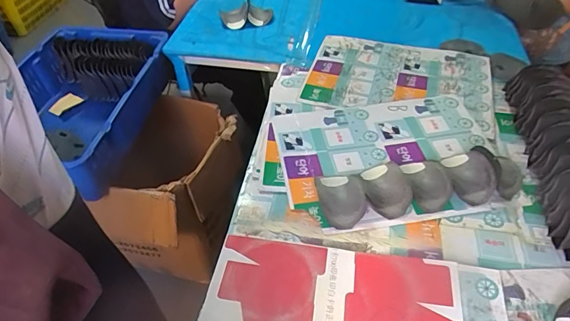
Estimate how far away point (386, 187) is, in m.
0.872
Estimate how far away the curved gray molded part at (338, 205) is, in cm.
87.1
